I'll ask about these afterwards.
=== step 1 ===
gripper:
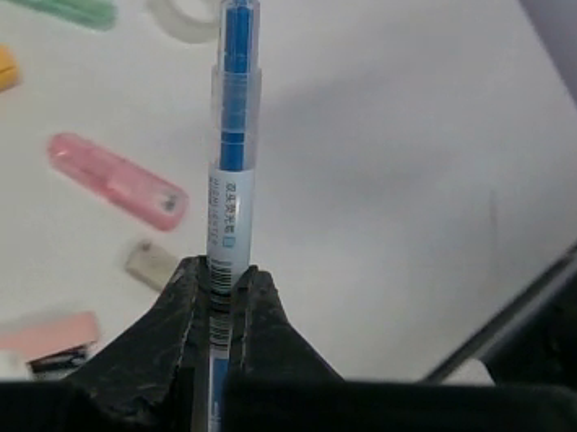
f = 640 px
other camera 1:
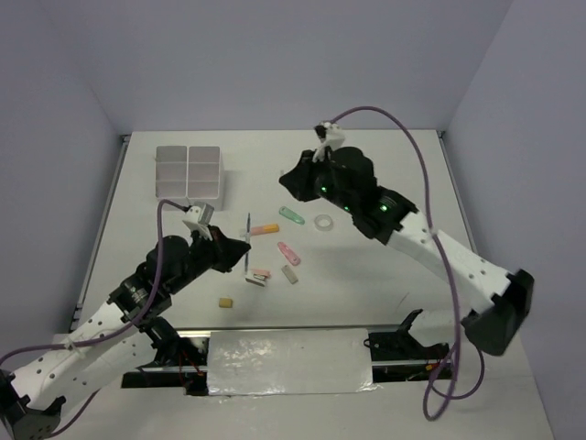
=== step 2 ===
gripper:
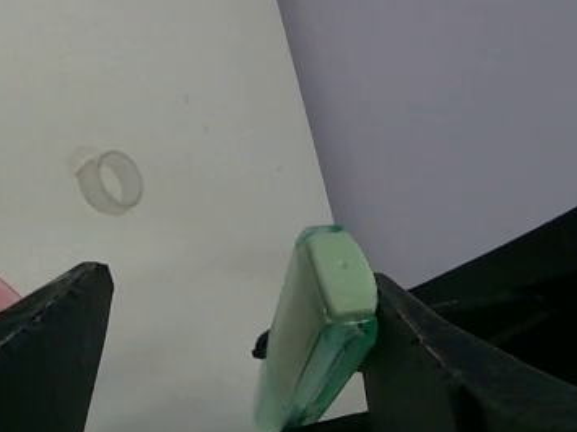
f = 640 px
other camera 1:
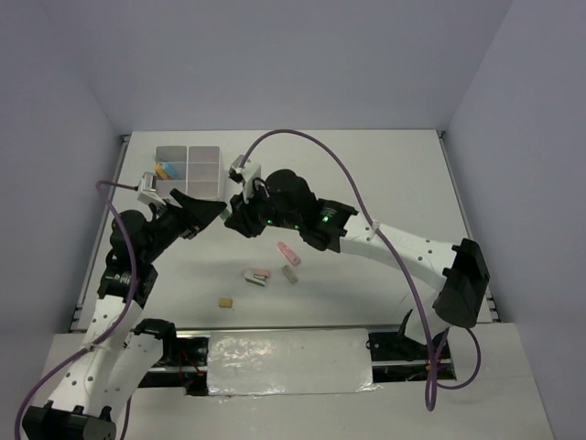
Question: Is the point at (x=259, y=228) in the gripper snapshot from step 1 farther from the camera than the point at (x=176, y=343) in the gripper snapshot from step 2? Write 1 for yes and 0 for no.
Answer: 0

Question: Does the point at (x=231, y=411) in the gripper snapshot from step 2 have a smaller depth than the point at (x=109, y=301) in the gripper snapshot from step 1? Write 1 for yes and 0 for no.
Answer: 0

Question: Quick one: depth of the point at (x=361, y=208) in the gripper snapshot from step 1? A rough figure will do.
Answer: 48cm

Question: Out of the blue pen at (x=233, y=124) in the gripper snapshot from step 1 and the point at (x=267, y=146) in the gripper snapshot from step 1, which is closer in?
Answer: The blue pen at (x=233, y=124) in the gripper snapshot from step 1

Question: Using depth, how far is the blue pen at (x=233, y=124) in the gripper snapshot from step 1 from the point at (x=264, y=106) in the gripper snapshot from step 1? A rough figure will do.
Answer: 33cm

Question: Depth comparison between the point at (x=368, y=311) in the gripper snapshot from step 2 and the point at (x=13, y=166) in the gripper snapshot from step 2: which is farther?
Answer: The point at (x=13, y=166) in the gripper snapshot from step 2

